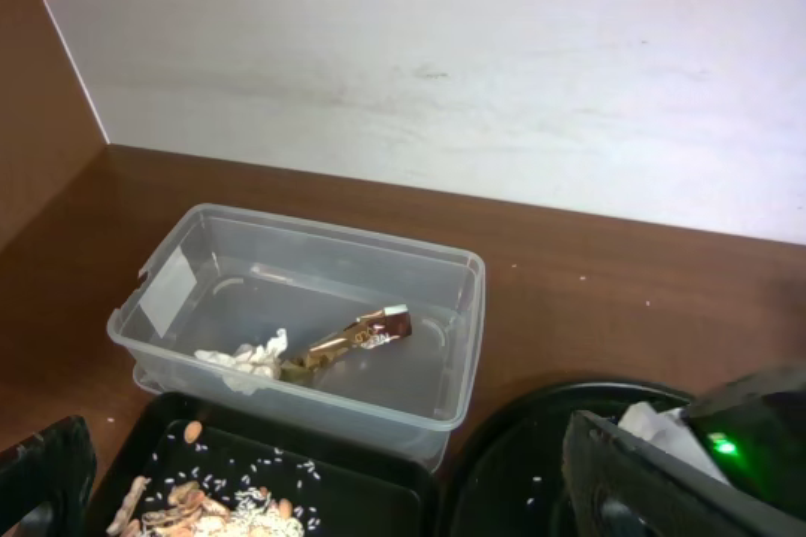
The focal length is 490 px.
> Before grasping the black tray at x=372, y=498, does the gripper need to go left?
No
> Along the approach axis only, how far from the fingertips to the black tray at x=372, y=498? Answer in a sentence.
Looking down the gripper's axis, the fingertips are behind the black tray at x=372, y=498 by 21.6 cm.
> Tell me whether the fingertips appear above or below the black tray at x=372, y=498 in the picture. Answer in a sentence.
In the picture, the fingertips are above the black tray at x=372, y=498.
